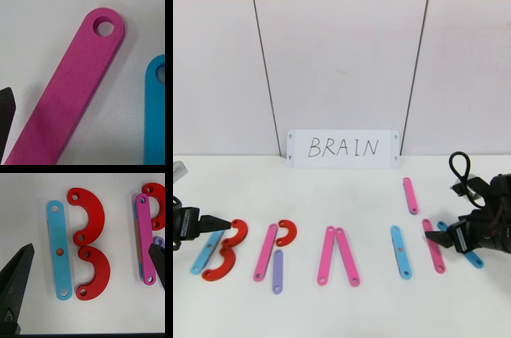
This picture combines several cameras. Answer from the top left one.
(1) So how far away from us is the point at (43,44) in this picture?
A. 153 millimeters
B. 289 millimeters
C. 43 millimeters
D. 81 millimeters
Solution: A.
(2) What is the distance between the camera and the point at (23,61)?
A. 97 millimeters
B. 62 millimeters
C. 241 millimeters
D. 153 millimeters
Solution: D.
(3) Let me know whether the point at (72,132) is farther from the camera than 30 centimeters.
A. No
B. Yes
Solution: A.
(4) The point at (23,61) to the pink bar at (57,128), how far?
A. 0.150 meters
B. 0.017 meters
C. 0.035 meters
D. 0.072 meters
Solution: C.
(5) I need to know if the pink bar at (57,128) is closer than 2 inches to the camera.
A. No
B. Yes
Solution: A.
